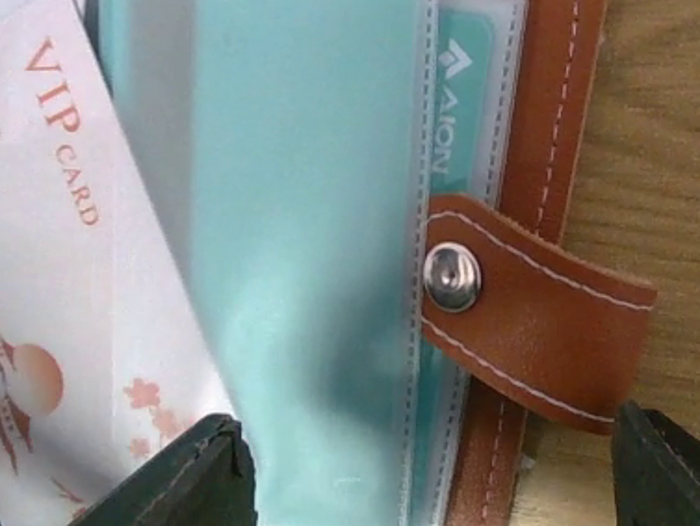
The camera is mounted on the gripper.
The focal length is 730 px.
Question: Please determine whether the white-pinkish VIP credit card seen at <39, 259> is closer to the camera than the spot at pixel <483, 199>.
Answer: No.

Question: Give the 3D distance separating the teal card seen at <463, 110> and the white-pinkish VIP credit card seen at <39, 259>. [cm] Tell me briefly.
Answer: Roughly 7.6 centimetres in a straight line.

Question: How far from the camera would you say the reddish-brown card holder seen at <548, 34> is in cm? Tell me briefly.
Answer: Looks like 9.4 centimetres.

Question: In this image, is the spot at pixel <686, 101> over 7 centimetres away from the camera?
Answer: Yes.

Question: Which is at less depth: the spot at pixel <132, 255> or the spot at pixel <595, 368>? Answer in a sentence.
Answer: The spot at pixel <595, 368> is closest.

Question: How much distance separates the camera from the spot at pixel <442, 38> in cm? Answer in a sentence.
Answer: It's roughly 9.2 centimetres from the lens.

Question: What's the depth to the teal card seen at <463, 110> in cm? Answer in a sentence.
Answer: Its depth is about 9.4 centimetres.

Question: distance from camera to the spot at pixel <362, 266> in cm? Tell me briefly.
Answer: Around 10.1 centimetres.

